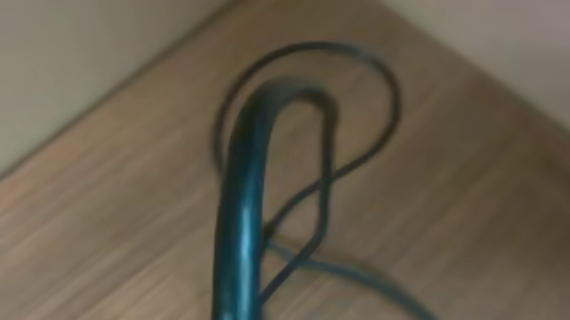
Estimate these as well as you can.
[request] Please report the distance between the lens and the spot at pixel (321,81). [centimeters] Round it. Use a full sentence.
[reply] Looking through the camera, the spot at pixel (321,81) is about 50 centimeters away.
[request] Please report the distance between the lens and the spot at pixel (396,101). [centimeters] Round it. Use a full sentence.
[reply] Looking through the camera, the spot at pixel (396,101) is about 50 centimeters away.
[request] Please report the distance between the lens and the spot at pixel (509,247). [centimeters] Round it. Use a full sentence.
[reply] Looking through the camera, the spot at pixel (509,247) is about 44 centimeters away.
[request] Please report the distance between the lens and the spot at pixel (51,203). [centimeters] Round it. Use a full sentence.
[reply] Looking through the camera, the spot at pixel (51,203) is about 42 centimeters away.
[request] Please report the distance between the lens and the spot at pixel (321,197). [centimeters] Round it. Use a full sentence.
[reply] Looking through the camera, the spot at pixel (321,197) is about 45 centimeters away.
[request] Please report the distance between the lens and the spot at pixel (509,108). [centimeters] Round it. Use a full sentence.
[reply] Looking through the camera, the spot at pixel (509,108) is about 51 centimeters away.
